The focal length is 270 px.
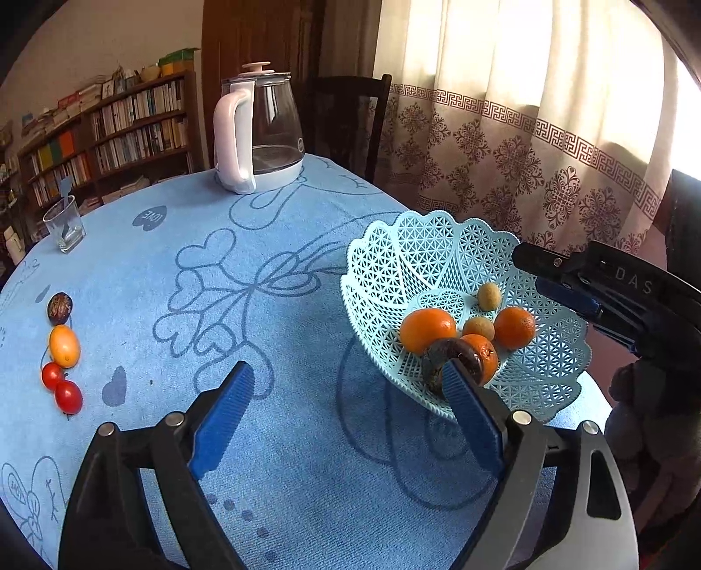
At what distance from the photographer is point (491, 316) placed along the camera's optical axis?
229 millimetres

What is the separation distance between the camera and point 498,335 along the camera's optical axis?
195 mm

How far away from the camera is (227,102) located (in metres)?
0.241

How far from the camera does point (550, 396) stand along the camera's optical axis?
0.135 meters

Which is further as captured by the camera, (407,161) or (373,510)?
(407,161)

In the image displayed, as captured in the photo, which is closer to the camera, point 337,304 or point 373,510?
point 373,510

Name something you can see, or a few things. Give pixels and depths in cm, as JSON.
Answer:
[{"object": "basket", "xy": [443, 246], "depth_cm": 26.0}, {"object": "blue tablecloth", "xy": [272, 246], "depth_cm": 27.8}, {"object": "kettle", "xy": [259, 132], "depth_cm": 32.9}]

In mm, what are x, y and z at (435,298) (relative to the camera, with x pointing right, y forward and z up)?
(81, 241, -9)

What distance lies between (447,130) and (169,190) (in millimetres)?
790

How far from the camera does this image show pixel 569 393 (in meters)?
0.122

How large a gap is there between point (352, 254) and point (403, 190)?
0.978m

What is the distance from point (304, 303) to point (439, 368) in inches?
4.95

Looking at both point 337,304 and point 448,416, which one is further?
point 337,304

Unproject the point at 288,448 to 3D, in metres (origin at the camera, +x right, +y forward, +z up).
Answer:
(-0.037, 0.141, -0.098)

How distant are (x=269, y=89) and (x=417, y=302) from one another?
351 mm

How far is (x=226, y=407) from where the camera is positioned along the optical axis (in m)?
0.083

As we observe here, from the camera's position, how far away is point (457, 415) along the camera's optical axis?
9.0cm

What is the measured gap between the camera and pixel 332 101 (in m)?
1.033
